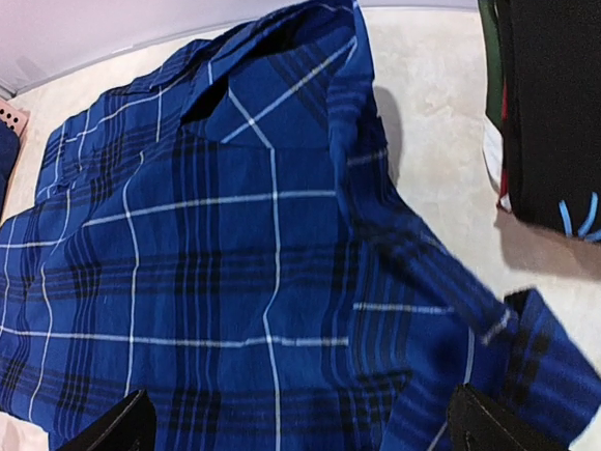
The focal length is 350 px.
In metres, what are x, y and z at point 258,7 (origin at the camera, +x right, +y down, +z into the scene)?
(-0.046, -0.240, 0.338)

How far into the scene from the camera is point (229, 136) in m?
0.248

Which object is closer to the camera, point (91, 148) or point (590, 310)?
point (590, 310)

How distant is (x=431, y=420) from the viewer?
153 millimetres

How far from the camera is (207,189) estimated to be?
255 mm

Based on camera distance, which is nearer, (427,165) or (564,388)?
(564,388)

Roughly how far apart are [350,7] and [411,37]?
0.394 ft

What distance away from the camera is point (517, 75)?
0.461 ft

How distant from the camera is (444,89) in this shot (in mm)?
249

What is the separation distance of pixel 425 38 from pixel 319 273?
0.724ft

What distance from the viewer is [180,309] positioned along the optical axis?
253 mm

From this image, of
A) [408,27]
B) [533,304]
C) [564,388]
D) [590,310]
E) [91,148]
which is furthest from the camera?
[91,148]

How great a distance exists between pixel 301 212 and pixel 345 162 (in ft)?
0.258

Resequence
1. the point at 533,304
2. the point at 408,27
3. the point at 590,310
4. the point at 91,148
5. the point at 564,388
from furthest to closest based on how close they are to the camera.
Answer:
the point at 91,148, the point at 408,27, the point at 590,310, the point at 533,304, the point at 564,388

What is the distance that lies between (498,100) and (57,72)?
0.657 metres

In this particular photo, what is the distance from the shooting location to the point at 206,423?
21.4cm

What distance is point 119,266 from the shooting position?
27.6 cm

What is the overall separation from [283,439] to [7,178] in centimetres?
54.2

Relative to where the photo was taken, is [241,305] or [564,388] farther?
[241,305]

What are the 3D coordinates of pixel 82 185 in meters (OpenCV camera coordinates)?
(-0.231, -0.044, 0.325)

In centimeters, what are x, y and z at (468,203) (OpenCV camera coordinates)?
(11.4, -1.5, 22.1)

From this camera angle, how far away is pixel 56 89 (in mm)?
447

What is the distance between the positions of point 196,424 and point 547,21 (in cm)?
33.1
